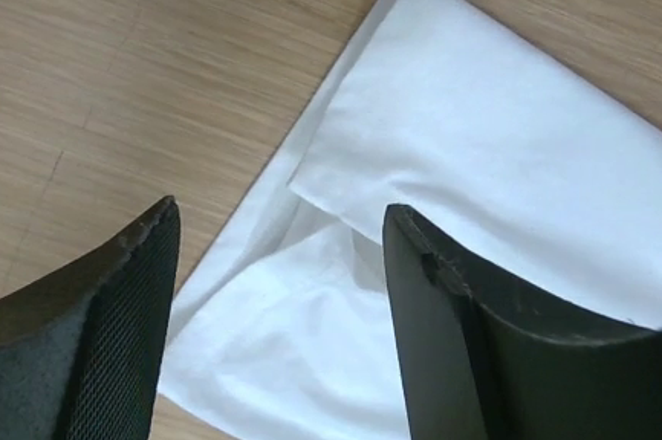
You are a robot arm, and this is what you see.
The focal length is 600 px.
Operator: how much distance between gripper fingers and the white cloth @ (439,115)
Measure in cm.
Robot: 12.5
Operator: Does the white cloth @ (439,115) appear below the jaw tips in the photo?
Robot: no
